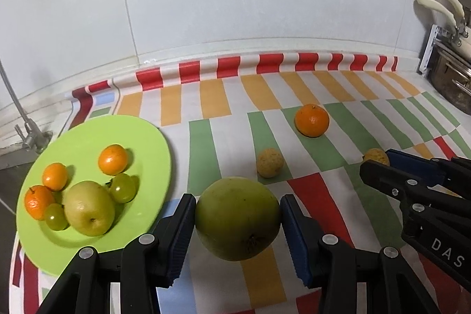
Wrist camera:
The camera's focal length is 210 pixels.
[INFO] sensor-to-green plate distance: 25 cm
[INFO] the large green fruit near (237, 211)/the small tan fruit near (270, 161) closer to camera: The large green fruit
